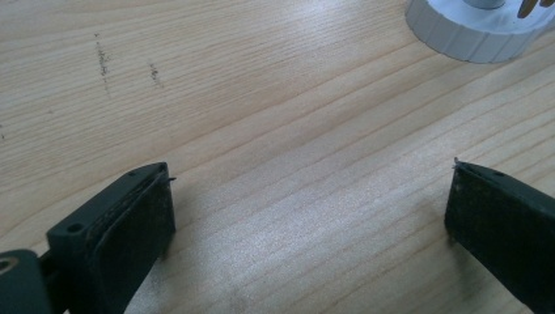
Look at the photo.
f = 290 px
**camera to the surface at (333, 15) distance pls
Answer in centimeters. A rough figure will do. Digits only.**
14

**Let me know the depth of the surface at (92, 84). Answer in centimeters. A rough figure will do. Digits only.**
12

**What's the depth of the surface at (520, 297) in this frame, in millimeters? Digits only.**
64

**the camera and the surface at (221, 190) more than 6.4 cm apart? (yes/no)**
Yes.

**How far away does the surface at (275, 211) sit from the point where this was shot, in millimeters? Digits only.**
97

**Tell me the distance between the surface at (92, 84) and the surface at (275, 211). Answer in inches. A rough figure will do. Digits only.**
4

